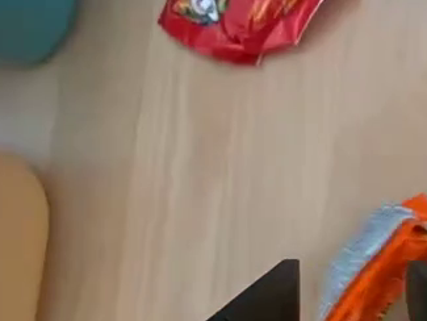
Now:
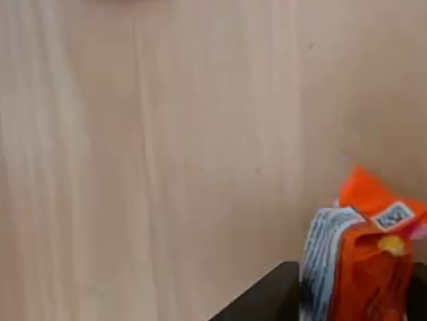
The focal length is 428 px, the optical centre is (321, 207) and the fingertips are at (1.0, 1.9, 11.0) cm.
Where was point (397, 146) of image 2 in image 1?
[391, 181]
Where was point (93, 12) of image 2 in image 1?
[212, 76]
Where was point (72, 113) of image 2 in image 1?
[185, 135]
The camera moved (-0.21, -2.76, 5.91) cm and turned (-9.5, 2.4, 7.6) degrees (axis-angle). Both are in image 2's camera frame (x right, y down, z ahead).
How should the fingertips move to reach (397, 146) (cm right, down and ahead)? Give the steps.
Match in image 1: (391, 181)
Lens distortion: small
With the camera's turn undone = (391, 181) rotated by (9.5, -2.4, -7.6) degrees = (365, 101)
Disparity in y = 101 − 146 = -45 px
Pixels from centre = 101 − 207 = -106 px
Depth = (focal length × move down − pixels from centre × move ahead) / disparity = (428 × (-2.76) − (-106) × 5.91) / (-45) = (-1181.28 − (-626.46)) / (-45) = -554.82 / (-45) = 12.3 cm
Right of the camera = (x − centre x) × depth / focal length = (397 − 321) × 12.3 / 428 = 2.2 cm
Down from the camera = (y − centre y) × depth / focal length = (146 − 207) × 12.3 / 428 = -1.8 cm
Offset = (right, down, depth) − fingertips = (2.2, -1.8, 12.3) − (1.0, 1.9, 11.0) = (1.2, -3.7, 1.3) cm
Between the fingers? no
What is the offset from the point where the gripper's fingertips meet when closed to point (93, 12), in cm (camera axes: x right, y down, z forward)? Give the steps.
Match in image 1: (212, 76)
Lens distortion: small
With the camera's turn undone = (212, 76) rotated by (9.5, -2.4, -7.6) degrees = (162, 10)
Disparity in x = 162 − 93 = 69 px
Pixels from centre = 162 − 321 = -159 px
Depth = (focal length × move right − pixels from centre × move ahead) / disparity = (428 × (-0.21) − (-159) × 5.91) / 69 = (-89.88 − (-939.69)) / 69 = 849.81 / 69 = 12.3 cm
Right of the camera = (x − centre x) × depth / focal length = (93 − 321) × 12.3 / 428 = -6.6 cm
Down from the camera = (y − centre y) × depth / focal length = (12 − 207) × 12.3 / 428 = -5.6 cm
Offset = (right, down, depth) − fingertips = (-6.6, -5.6, 12.3) − (1.0, 1.9, 11.0) = (-7.6, -7.5, 1.3) cm
Between the fingers? no
